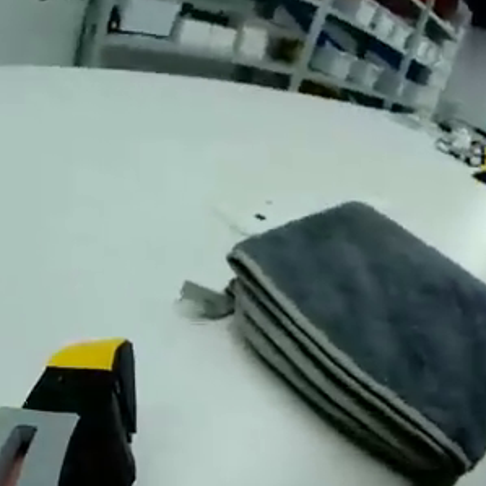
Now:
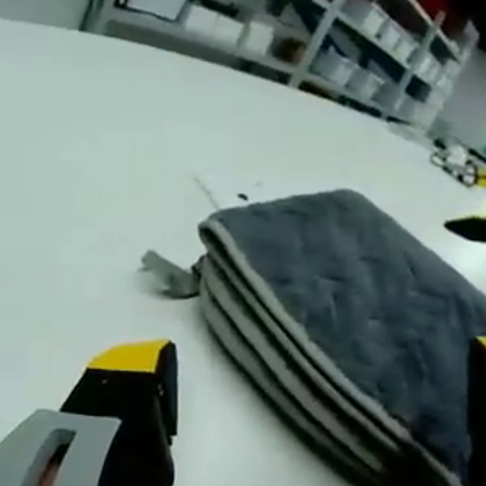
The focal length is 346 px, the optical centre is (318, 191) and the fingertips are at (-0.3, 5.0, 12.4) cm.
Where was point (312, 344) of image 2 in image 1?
[332, 345]
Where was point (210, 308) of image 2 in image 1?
[245, 323]
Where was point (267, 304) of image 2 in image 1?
[292, 316]
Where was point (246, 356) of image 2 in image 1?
[280, 361]
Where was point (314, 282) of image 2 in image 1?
[329, 293]
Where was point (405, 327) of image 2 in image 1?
[408, 324]
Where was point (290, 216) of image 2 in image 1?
[304, 237]
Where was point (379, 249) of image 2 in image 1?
[384, 256]
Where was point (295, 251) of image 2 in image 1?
[310, 269]
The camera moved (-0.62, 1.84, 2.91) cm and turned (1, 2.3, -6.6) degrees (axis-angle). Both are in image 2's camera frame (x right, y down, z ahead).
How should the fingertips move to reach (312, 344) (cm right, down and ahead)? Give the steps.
In image 1: (332, 345)
Lens distortion: large, but it mostly cancels out here
Without the rotation = (332, 345) rotated by (-1, -2.3, 6.6) degrees = (300, 352)
Shift in x = 300 − 312 = -12 px
Pixels from centre = 300 − 318 = -18 px
Depth = (focal length × move right − pixels from centre × move ahead) / shift = (346 × (-0.62) − (-18) × 2.91) / (-12) = (-214.52 − (-52.38)) / (-12) = -162.14 / (-12) = 13.5 cm
Right of the camera ≈ -0.2 cm
Down from the camera ≈ 6.4 cm
From the fingertips = (right, down, depth) − fingertips = (-0.2, 6.4, 13.5) − (-0.3, 5.0, 12.4) = (0.1, 1.4, 1.1) cm
Between the fingers? maybe
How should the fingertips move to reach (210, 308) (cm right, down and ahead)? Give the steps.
In image 1: (245, 323)
Lens distortion: too large to triangulate
Depth by eye ≈ 15.6 cm
Right of the camera ≈ -5.2 cm
Down from the camera ≈ 5.6 cm
From the fingertips = (right, down, depth) − fingertips = (-5.2, 5.6, 15.6) − (-0.3, 5.0, 12.4) = (-4.9, 0.6, 3.2) cm
Between the fingers? no
